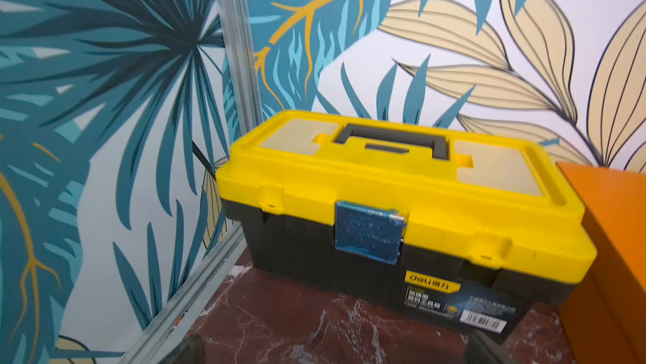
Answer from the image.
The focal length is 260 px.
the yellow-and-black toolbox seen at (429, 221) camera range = 22.9 cm
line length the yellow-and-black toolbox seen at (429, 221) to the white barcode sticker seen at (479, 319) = 13.8 cm
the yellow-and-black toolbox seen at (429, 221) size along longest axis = 32.7 cm
